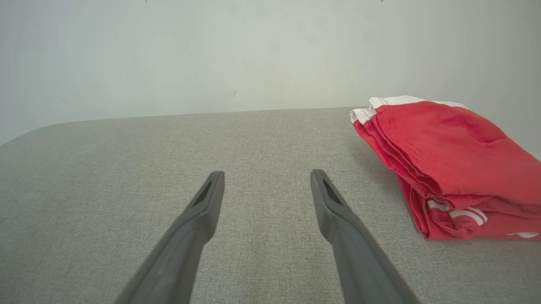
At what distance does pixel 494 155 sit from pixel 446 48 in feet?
1.577

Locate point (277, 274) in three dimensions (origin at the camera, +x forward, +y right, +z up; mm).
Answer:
(184, 6, -109)

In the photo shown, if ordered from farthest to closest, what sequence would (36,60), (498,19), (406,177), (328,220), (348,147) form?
(36,60) > (498,19) > (348,147) > (406,177) > (328,220)

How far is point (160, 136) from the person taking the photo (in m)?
0.405

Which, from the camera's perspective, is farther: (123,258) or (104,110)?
(104,110)

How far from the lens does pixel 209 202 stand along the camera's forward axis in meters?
0.087

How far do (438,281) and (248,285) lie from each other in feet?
0.527

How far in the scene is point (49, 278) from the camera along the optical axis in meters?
0.198

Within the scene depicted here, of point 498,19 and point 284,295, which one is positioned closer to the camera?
point 284,295

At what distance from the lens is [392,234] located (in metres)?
0.202

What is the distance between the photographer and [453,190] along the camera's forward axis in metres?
0.171

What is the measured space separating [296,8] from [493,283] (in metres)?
0.608

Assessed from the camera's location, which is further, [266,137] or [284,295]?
[266,137]

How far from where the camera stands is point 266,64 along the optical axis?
61.3 cm

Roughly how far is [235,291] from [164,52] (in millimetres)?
646

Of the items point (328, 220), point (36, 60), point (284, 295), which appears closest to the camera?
point (328, 220)

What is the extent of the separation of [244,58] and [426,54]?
47.5 centimetres

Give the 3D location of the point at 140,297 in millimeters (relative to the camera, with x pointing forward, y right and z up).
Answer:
(51, -33, -37)

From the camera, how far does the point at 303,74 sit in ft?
2.028

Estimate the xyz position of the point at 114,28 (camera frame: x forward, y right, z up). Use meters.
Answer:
(0.599, -0.416, 0.329)

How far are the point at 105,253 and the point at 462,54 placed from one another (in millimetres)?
829

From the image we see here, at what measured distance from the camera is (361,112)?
27.0cm

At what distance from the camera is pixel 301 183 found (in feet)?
0.877
